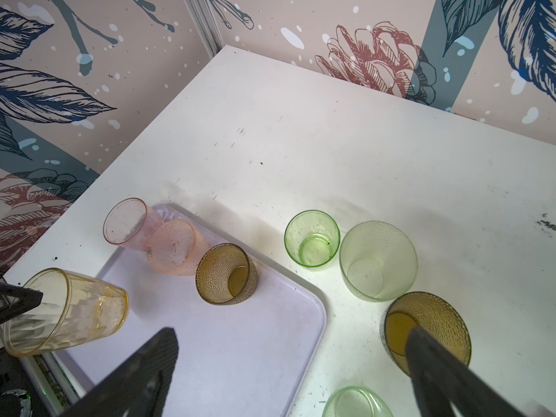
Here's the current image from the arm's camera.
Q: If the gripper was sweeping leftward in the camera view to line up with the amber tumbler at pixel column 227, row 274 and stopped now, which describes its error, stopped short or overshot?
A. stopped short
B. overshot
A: A
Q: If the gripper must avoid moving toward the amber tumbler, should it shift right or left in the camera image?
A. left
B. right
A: B
